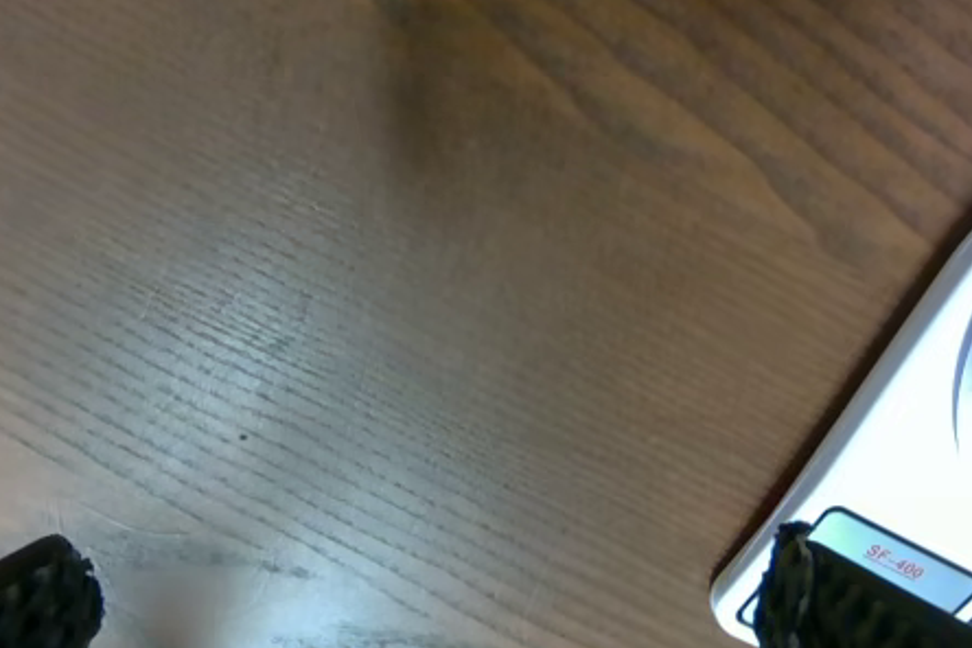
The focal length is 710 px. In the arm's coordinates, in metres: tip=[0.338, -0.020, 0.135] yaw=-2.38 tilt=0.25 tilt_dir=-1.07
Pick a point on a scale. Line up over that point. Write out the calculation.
Scale: at (929, 493)
Spot straight below the gripper: (398, 340)
Offset right in the image ≈ 0.172 m
Offset up in the image ≈ -0.046 m
Image right, in the arm's axes = (cos(yaw), sin(yaw)) = (cos(-2.38), sin(-2.38)) = (-0.724, -0.690)
Image up, in the arm's axes = (-sin(yaw), cos(yaw)) = (0.690, -0.724)
Move = offset right × image right + offset up × image up = 0.172 × (-0.724, -0.690) + (-0.046) × (0.690, -0.724) = (-0.156, -0.085) m
Target = tip + move = (0.338, -0.020) + (-0.156, -0.085) = (0.182, -0.105) m
Distance to move = √((-0.156)² + (-0.085)²) = 0.178 m
Already lined up (within 0.02 m)? 0.178 ≥ 0.02, so no
